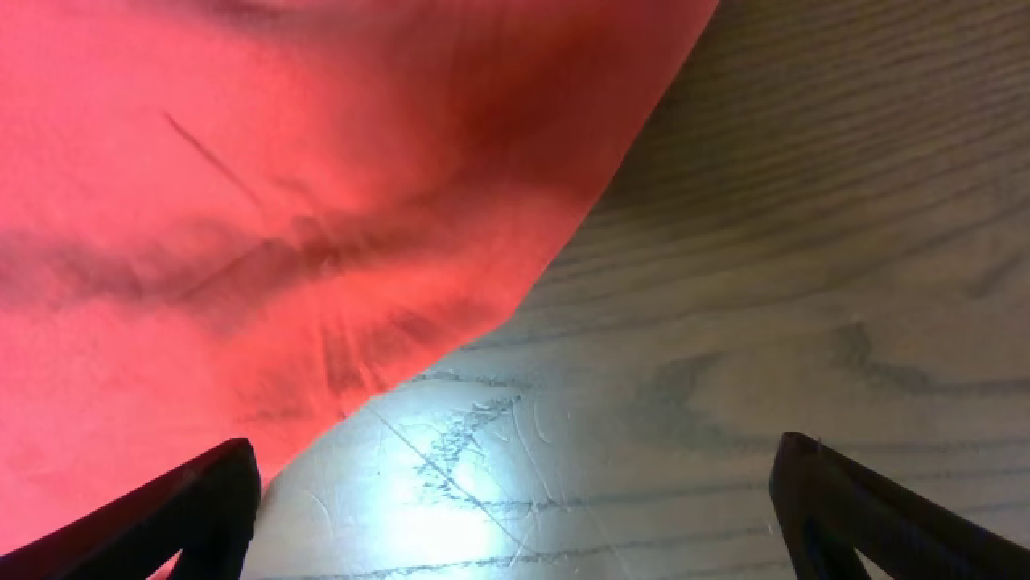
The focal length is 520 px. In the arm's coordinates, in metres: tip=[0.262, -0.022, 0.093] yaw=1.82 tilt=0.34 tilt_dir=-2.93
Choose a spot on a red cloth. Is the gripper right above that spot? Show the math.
Red cloth: pixel (306, 171)
Where the gripper would land: (507, 354)
Gap right in the image ≈ -0.074 m
Gap up in the image ≈ 0.068 m
Image right, in the arm's axes = (cos(yaw), sin(yaw)) = (cos(1.82), sin(1.82)) = (-0.247, 0.969)
Image up, in the arm's axes = (-sin(yaw), cos(yaw)) = (-0.969, -0.247)
Move = gap right · image right + gap up · image up = -0.074 · (-0.247, 0.969) + 0.068 · (-0.969, -0.247) = (-0.048, -0.089) m
Target = tip + move = (0.262, -0.022) + (-0.048, -0.089) = (0.214, -0.111) m
Distance to move = √((-0.048)² + (-0.089)²) = 0.101 m
Lined up (within 0.02 m)? 0.101 ≥ 0.02, so no
